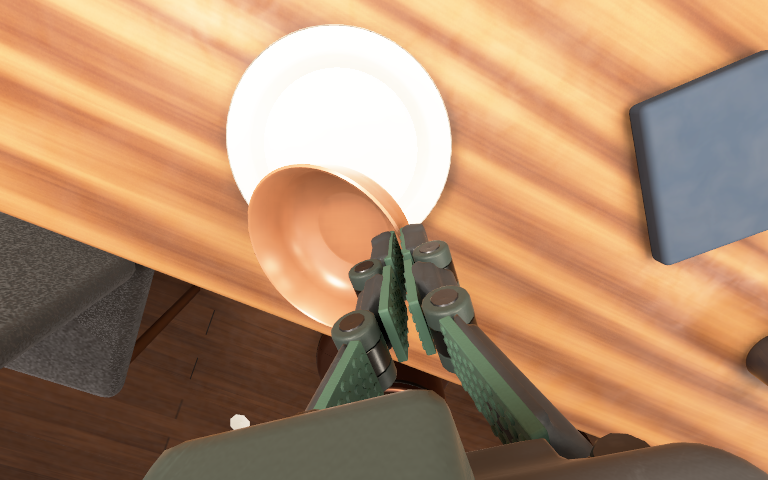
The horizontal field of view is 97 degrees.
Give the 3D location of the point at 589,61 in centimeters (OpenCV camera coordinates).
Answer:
(21.3, -18.5, 35.4)

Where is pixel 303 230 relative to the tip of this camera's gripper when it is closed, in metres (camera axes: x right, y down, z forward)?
(-0.071, -0.019, 0.087)

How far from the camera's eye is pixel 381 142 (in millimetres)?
376

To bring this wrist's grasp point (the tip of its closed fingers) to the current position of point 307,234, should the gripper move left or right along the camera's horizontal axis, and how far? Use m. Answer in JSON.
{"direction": "left", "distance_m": 0.068}

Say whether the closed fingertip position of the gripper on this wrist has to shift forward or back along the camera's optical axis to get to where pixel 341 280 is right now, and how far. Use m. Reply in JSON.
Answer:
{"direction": "forward", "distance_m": 0.092}

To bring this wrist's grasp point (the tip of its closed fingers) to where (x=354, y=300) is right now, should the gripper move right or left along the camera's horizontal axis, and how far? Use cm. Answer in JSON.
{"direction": "left", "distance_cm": 3.2}

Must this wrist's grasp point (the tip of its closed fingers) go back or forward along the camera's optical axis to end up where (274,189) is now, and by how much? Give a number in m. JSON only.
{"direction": "forward", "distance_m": 0.049}

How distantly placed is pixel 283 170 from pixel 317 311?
0.108 metres

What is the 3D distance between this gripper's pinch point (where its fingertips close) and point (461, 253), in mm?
275

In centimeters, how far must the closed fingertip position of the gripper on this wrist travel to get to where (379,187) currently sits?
5.1

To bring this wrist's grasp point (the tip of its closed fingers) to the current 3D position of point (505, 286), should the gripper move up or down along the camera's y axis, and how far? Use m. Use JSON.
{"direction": "down", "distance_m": 0.049}

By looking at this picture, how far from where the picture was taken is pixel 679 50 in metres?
0.352

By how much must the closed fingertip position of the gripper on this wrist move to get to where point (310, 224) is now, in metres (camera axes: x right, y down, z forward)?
(-0.065, -0.023, 0.084)

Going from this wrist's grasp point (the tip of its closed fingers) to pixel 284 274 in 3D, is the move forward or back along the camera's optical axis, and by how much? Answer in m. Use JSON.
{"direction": "forward", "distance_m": 0.083}

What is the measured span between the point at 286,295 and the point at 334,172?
0.371ft

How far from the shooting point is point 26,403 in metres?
1.529

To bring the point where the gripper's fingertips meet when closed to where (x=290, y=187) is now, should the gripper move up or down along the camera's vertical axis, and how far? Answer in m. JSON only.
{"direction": "up", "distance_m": 0.047}

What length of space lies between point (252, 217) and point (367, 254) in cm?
8.3

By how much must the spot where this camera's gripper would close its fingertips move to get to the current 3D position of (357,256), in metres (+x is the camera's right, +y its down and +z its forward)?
(-0.030, 0.000, 0.083)

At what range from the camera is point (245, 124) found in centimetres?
35.7
